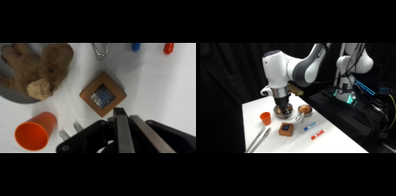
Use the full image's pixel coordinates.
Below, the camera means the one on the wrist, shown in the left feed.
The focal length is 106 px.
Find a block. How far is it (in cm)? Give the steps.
Pixel: (103, 94)
Opposite edges: (90, 106), (115, 83)
Size in pixels = sqrt((115 - 90)^2 + (106 - 83)^2) = 34 px
True size ≈ 8.8 cm
Depth = focal length * true size / size in pixels = 106 * 8.8 / 34 = 27.4 cm
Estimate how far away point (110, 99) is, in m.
0.273
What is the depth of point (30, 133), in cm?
29.5
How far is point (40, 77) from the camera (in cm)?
19.5
